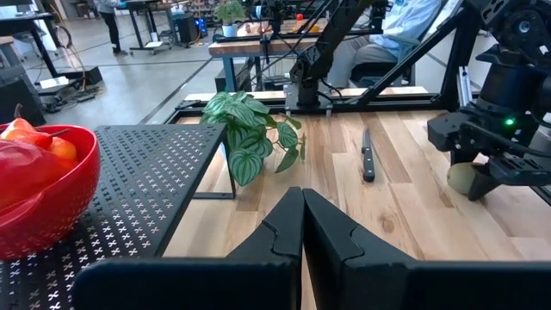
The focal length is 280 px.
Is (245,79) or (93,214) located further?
(245,79)

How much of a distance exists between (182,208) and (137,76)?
201.64 inches

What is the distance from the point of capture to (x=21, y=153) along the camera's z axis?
19.0 centimetres

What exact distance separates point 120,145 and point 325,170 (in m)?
0.351

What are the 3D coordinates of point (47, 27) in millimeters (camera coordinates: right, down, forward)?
(-3776, -2146, 4545)

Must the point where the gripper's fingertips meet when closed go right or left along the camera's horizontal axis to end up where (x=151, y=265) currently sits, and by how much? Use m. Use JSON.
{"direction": "left", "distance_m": 0.026}

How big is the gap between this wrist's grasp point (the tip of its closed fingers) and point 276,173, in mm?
417

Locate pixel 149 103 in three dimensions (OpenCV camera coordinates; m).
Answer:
(-1.624, -0.683, 3.530)

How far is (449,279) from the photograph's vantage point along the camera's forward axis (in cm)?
3.5

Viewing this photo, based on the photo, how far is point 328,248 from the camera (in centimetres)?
6.9

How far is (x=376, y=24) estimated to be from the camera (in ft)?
5.566

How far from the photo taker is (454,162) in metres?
0.466

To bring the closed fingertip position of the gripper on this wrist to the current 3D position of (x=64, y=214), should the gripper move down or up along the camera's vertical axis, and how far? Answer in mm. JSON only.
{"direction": "down", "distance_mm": 26}

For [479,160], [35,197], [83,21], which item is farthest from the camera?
[83,21]

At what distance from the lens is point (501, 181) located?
1.145 feet

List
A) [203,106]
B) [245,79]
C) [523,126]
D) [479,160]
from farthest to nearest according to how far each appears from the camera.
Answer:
[245,79] > [203,106] > [479,160] > [523,126]

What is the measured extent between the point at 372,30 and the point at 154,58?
484.6 cm

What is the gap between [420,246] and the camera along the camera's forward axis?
14.77 inches

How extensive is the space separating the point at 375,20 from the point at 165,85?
3328 millimetres

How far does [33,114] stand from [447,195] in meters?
4.239

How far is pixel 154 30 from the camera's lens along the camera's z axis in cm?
573.8

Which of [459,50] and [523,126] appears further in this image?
[459,50]

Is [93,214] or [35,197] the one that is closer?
[35,197]

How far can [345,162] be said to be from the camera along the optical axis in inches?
22.02

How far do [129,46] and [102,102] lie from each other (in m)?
2.754

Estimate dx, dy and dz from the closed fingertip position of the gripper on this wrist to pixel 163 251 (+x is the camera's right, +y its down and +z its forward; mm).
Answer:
(-109, 63, 130)

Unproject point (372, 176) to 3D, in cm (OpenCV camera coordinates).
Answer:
(17.0, 3.5, 49.8)
